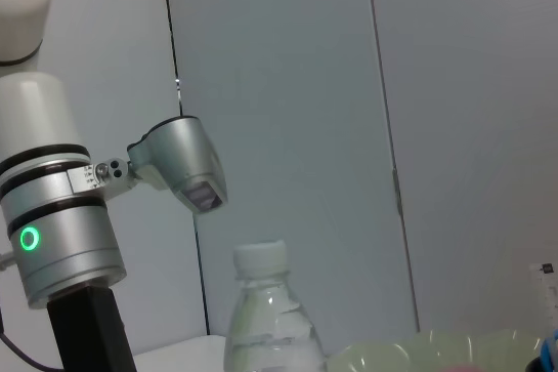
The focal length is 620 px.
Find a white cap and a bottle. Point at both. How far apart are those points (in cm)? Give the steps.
White cap: at (262, 260), depth ≈ 34.8 cm
Bottle: at (273, 353), depth ≈ 34.0 cm
Difference across the image ≈ 4.9 cm
Depth difference = 34.8 − 34.0 = 0.8 cm
Straight-line distance = √(difference across the image² + depth difference²) = √(4.9² + 0.8²) = 5.0 cm
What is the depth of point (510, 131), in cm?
53.7
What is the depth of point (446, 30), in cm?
57.7
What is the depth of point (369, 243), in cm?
67.2
